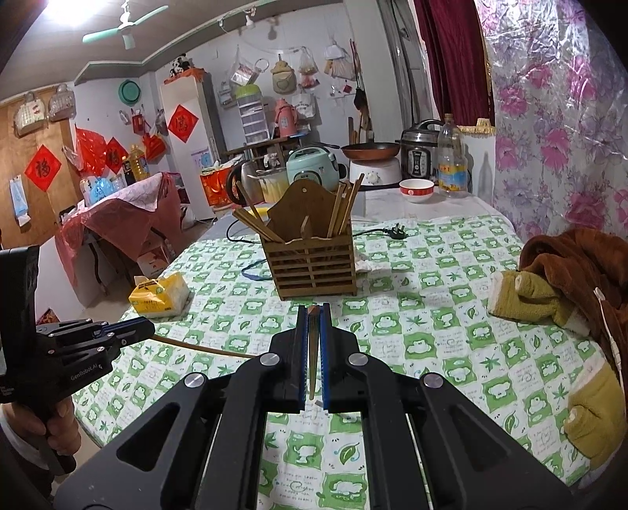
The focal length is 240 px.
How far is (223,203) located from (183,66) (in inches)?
65.68

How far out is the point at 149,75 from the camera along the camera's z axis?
1.918 metres

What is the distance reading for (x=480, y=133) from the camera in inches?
26.49

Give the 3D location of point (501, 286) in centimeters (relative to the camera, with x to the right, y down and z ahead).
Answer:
(29.0, 5.5, 29.0)

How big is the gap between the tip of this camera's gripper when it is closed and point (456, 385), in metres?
0.229

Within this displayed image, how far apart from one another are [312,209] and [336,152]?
27.70 inches

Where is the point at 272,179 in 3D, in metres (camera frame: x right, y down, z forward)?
(-0.186, -0.320, 1.033)

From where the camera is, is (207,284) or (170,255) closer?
(207,284)

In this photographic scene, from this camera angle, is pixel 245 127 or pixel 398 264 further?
pixel 245 127

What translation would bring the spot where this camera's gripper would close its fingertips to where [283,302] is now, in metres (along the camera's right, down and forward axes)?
(-0.059, 0.056, 0.303)

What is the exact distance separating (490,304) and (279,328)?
0.342 meters

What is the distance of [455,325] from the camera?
29.8 cm

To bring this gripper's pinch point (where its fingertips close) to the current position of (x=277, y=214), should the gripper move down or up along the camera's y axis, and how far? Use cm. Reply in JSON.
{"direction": "up", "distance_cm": 10.1}

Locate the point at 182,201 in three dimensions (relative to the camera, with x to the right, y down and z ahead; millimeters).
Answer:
(-1637, -617, 2625)

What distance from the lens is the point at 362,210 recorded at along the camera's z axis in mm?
760

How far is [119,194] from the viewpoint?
1.211 metres

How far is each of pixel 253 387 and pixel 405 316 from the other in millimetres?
326

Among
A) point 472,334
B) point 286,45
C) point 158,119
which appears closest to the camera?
point 472,334

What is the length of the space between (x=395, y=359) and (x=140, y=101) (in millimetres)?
3517

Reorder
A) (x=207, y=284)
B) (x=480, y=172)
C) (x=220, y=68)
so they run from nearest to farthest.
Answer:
(x=207, y=284), (x=480, y=172), (x=220, y=68)

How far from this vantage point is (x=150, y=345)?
0.364m

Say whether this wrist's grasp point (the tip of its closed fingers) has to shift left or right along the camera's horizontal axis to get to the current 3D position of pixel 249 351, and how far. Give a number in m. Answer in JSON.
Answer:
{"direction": "left", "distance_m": 0.101}

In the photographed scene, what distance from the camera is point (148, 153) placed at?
87.61 inches

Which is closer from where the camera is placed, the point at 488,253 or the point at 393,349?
the point at 393,349

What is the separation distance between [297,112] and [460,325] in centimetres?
232.8

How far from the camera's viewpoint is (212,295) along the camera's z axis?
1.571 ft

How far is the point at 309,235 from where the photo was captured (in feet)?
1.264
